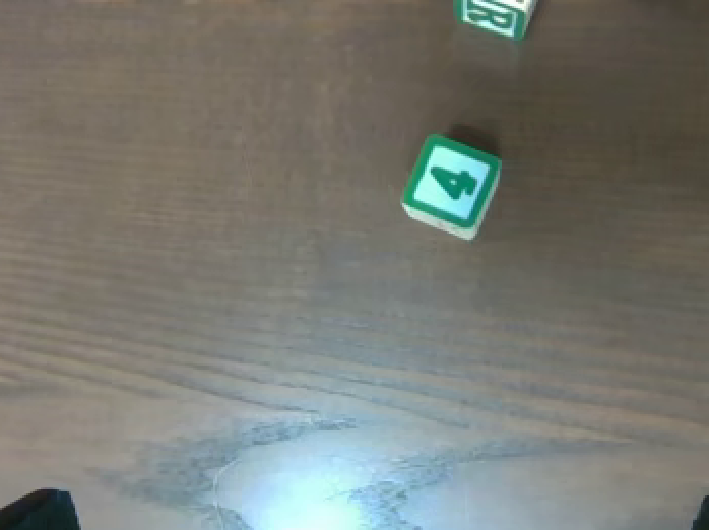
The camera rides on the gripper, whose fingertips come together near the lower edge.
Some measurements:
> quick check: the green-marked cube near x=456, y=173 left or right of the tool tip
Right!
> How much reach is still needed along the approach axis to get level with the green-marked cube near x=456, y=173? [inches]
Something like 6.8 in.
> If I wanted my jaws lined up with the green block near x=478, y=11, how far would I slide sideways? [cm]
It comes to 4.1 cm to the right.
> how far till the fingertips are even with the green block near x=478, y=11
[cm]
The green block near x=478, y=11 is 21.5 cm ahead.
